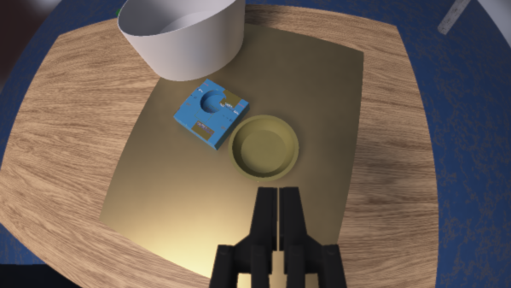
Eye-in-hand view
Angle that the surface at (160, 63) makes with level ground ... 84°
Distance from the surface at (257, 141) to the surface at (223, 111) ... 6 cm
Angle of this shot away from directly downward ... 21°
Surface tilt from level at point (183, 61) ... 84°
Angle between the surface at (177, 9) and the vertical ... 6°
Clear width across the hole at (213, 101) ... 4 cm
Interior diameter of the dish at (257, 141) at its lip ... 7 cm
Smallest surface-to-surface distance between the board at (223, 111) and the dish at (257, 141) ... 1 cm
